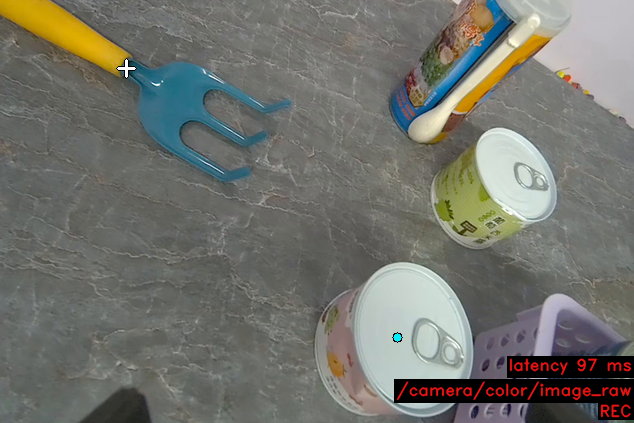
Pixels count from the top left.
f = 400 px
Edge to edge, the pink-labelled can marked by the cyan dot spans 9.4 cm.
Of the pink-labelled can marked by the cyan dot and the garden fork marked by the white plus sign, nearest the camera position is the pink-labelled can.
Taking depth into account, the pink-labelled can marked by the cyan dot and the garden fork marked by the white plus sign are 24.5 cm apart.
